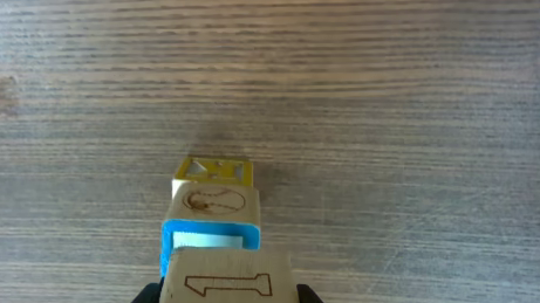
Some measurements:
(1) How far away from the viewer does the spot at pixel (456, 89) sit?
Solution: Approximately 16.4 centimetres.
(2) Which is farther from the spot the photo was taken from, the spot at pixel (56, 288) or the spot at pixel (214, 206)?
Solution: The spot at pixel (56, 288).
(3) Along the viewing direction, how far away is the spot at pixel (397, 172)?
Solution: Approximately 17.3 centimetres.
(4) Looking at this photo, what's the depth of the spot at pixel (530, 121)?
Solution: Approximately 16.9 centimetres.
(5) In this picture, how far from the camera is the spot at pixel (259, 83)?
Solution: Approximately 15.9 centimetres.
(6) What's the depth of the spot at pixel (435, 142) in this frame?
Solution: Approximately 17.0 centimetres.
